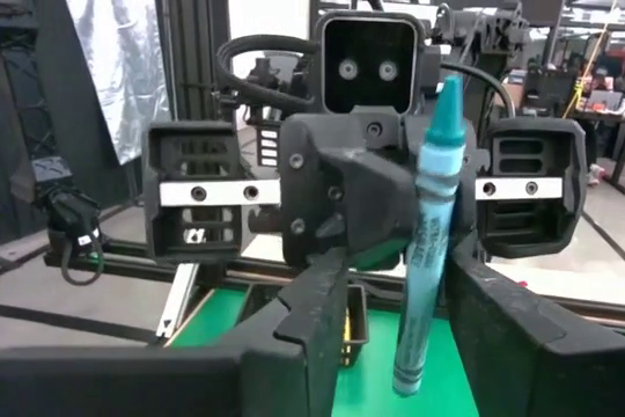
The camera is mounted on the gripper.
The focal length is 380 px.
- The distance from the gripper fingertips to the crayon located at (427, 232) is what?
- roughly 2.3 cm
